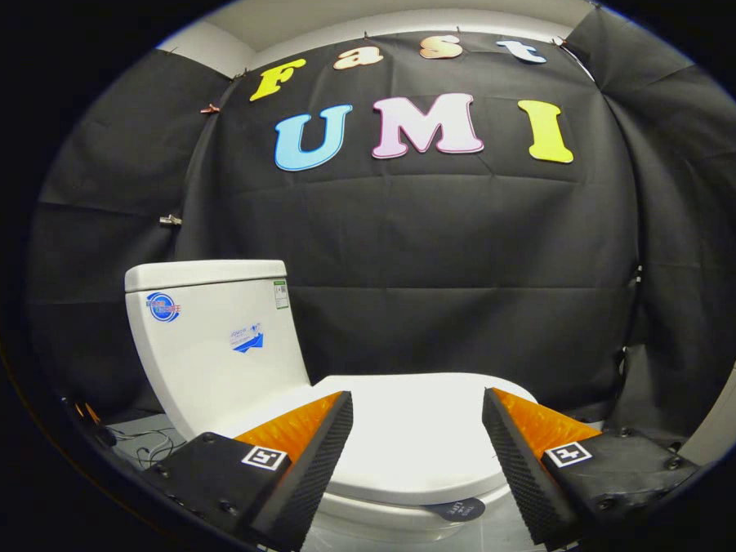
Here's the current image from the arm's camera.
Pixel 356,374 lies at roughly 92 cm from the camera.
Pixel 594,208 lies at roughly 61 cm from the camera.
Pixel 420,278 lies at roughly 81 cm from the camera.
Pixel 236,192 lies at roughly 99 cm from the camera.
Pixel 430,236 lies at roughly 79 cm from the camera.
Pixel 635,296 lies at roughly 58 cm from the camera.
